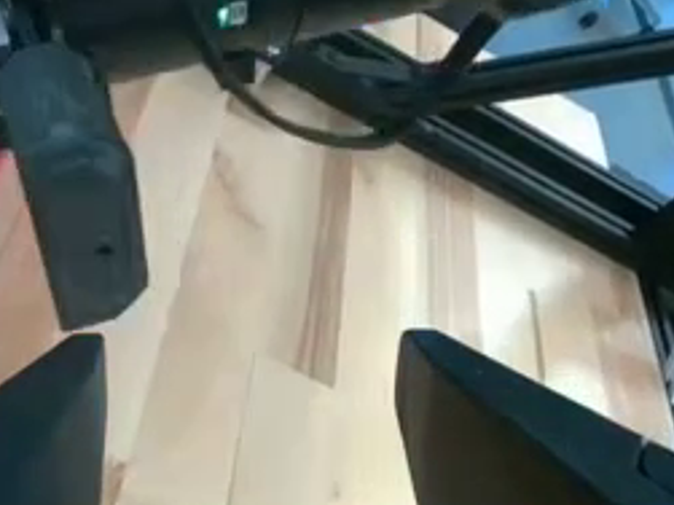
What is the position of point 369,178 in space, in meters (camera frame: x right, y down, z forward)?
(0.017, -0.045, 0.536)

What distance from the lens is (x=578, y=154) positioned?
0.661 metres

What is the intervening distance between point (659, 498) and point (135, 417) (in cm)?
29.6

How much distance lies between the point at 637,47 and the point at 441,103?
0.375 ft

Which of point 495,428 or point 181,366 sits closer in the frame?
point 495,428

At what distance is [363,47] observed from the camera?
0.587m

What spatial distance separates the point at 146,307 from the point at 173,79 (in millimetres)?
166

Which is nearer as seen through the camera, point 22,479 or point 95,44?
point 22,479

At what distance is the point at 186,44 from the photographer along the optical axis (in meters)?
0.213

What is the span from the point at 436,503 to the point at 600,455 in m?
0.026

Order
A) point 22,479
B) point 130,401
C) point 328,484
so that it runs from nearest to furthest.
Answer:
point 22,479 → point 130,401 → point 328,484

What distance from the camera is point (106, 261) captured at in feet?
0.564

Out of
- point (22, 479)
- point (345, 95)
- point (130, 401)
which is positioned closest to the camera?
point (22, 479)

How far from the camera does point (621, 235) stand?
632mm

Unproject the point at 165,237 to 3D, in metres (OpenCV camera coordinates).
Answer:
(-0.083, -0.007, 0.411)

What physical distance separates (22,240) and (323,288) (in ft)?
0.523

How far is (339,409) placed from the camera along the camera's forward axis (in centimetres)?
41.0

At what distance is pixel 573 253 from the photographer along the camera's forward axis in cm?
61.5

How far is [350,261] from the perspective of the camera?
47.8 centimetres

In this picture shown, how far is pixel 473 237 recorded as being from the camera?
0.560 meters

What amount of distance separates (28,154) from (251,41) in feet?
0.292

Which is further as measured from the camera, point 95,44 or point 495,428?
point 95,44

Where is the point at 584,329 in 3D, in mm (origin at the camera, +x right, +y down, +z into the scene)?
(147, 46, 568)
